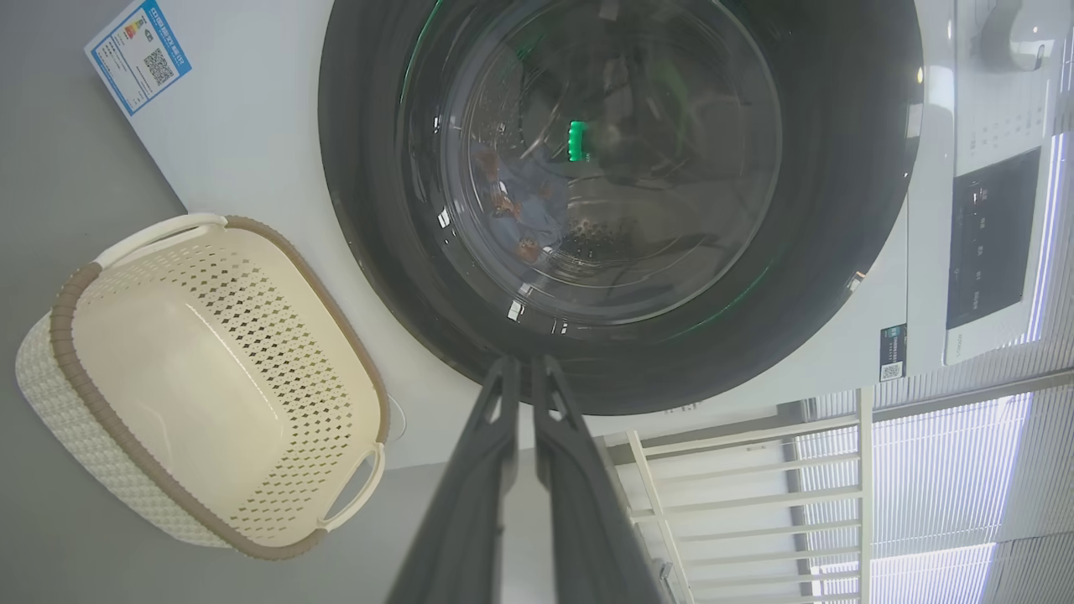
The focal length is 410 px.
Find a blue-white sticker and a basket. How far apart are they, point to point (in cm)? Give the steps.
Blue-white sticker: pixel (139, 57), depth ≈ 36.8 cm
Basket: pixel (199, 380), depth ≈ 44.0 cm
Difference in the image plane ≈ 32.3 cm
Depth difference = 44.0 − 36.8 = 7.2 cm
Distance = √(difference in the image plane² + depth difference²) = √(32.3² + 7.2²) = 33.1 cm
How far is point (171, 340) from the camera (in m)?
0.423
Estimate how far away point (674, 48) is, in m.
0.331
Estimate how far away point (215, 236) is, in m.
0.377
